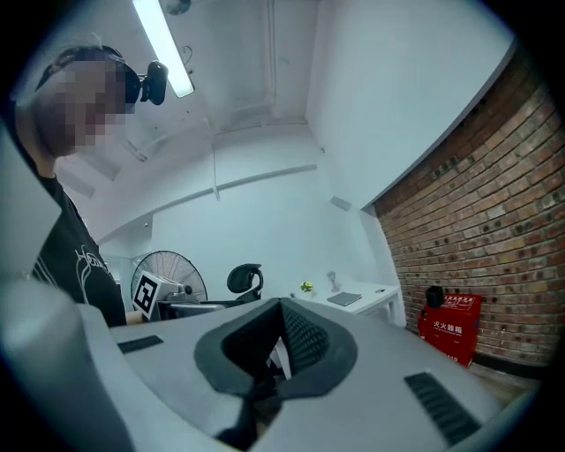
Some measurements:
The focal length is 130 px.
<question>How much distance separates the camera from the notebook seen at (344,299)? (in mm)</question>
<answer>761 mm</answer>
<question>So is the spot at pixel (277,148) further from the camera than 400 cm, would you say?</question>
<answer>no</answer>
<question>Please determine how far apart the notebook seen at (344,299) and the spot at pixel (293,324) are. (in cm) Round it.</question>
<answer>87 cm</answer>
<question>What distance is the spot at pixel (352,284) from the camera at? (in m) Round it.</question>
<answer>1.05 m</answer>
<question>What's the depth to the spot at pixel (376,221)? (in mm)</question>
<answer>1165 mm</answer>
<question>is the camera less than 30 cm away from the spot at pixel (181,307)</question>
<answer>yes</answer>
